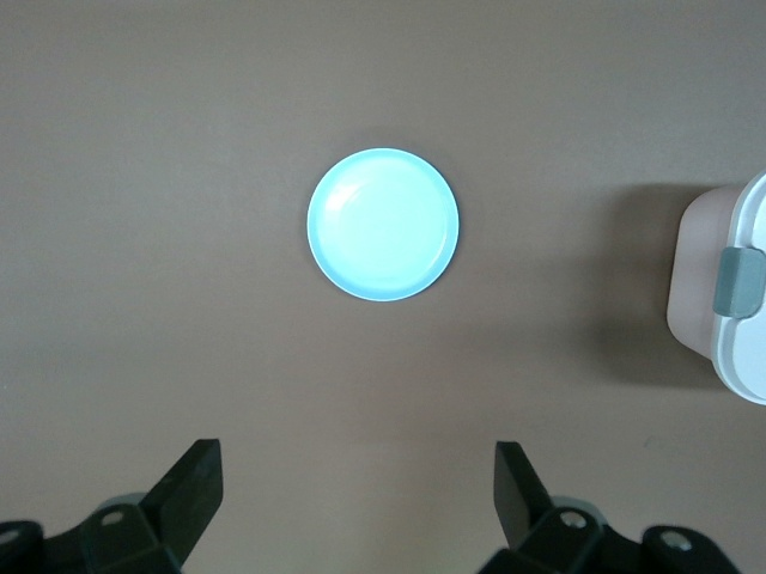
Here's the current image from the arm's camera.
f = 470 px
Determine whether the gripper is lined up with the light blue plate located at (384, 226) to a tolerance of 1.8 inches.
no
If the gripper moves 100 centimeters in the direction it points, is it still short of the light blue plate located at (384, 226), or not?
no
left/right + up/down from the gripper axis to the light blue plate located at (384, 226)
0.3 inches to the right, then 4.2 inches up
